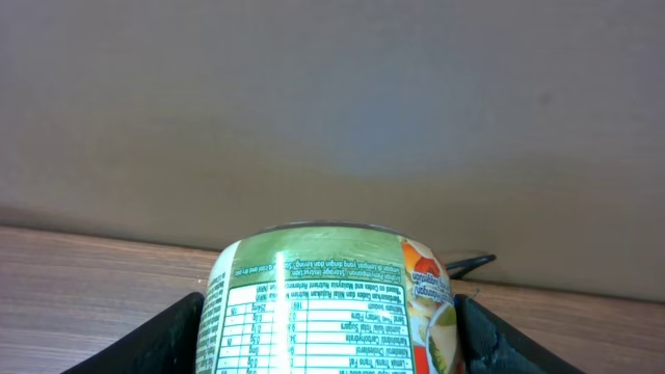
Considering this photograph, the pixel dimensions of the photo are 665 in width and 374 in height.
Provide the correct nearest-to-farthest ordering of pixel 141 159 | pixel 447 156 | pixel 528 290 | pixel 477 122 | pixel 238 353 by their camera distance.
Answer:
pixel 238 353
pixel 477 122
pixel 447 156
pixel 141 159
pixel 528 290

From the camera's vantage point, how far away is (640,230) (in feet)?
0.81

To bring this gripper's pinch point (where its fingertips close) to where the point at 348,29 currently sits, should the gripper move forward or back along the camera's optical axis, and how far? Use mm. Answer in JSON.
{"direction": "forward", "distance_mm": 81}

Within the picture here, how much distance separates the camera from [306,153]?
0.25 meters

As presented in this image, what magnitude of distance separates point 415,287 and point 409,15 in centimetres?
14.3

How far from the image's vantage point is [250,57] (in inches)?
7.78

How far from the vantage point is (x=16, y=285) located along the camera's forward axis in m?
0.35

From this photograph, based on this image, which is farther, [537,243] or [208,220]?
[208,220]

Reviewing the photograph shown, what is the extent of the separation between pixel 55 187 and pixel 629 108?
475mm

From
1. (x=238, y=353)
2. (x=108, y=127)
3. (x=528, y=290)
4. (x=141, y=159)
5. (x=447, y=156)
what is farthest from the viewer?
(x=528, y=290)

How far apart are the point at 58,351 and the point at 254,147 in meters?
0.27

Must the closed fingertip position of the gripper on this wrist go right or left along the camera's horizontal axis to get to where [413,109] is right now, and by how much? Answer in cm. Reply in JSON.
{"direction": "right", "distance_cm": 5.1}

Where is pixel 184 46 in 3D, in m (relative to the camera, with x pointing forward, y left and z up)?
(0.199, 0.086, 0.083)

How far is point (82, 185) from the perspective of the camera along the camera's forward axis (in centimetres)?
33.2

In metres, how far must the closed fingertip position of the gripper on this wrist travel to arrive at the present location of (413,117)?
0.15

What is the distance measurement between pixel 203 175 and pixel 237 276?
0.23 metres

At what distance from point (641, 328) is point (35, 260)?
2.003 ft

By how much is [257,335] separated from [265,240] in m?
0.02

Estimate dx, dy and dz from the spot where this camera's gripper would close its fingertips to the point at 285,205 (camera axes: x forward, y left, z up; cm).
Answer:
(20.4, 3.9, 1.8)

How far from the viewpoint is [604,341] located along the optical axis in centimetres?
29.1

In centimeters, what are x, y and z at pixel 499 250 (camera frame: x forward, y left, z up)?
(29.5, -14.9, -5.7)

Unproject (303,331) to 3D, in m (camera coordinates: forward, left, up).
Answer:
(0.064, 0.005, -0.028)

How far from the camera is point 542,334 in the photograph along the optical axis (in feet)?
0.97

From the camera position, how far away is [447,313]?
0.08m

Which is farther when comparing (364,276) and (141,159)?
(141,159)

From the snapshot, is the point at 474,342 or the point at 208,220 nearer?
the point at 474,342

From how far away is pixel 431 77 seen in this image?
0.19 m
